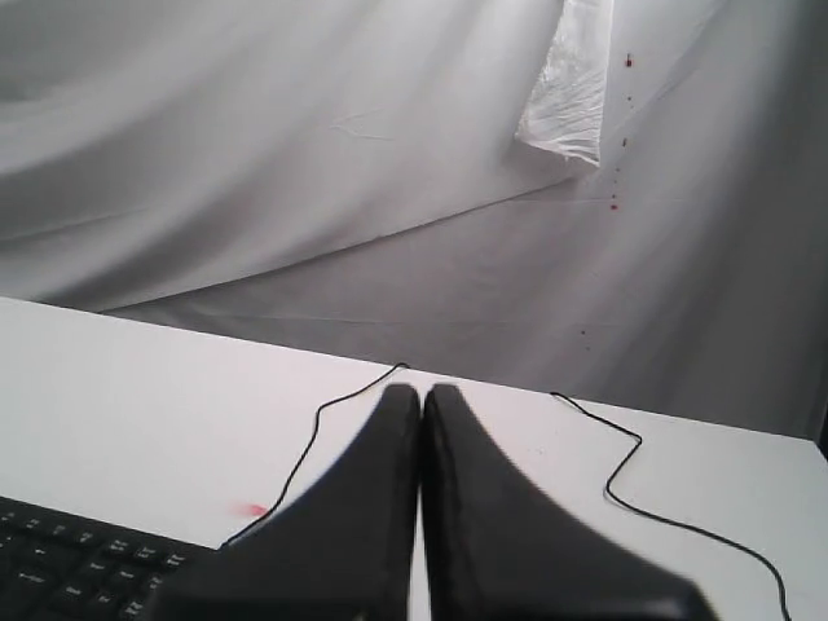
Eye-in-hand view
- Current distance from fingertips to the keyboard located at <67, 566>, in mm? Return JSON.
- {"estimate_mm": 353}
